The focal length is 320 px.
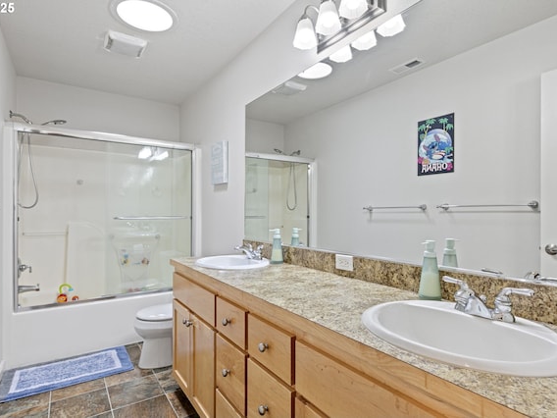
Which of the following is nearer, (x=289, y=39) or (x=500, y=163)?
(x=500, y=163)

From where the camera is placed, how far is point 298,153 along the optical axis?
1.96 metres

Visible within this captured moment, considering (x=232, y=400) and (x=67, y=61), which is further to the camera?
(x=67, y=61)

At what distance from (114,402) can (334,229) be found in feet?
5.41

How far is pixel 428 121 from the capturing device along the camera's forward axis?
127 centimetres

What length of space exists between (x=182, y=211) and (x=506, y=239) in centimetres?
285

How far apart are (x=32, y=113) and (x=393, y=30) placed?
3.18 m

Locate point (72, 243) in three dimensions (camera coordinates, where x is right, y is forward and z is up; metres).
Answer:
(-2.03, 3.23, -0.34)

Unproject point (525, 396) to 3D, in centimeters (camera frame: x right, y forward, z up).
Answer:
(40, 53, -31)

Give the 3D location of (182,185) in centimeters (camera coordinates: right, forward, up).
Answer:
(-98, 335, 24)

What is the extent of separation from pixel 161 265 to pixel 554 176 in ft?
10.5

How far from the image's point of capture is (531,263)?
38.1 inches

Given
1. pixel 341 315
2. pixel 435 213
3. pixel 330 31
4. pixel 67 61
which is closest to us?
pixel 341 315

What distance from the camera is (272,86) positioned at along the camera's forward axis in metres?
2.14

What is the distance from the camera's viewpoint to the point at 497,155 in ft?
3.44

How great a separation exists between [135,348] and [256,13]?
267 centimetres

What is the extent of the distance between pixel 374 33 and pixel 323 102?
41 cm

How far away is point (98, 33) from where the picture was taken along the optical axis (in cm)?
228

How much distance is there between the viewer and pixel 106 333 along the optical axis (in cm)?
270

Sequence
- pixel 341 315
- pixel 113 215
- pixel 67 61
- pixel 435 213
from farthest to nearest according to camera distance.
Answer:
pixel 113 215
pixel 67 61
pixel 435 213
pixel 341 315

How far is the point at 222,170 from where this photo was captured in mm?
2687

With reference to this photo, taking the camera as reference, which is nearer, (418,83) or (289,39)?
(418,83)

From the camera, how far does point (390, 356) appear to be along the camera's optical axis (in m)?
0.69
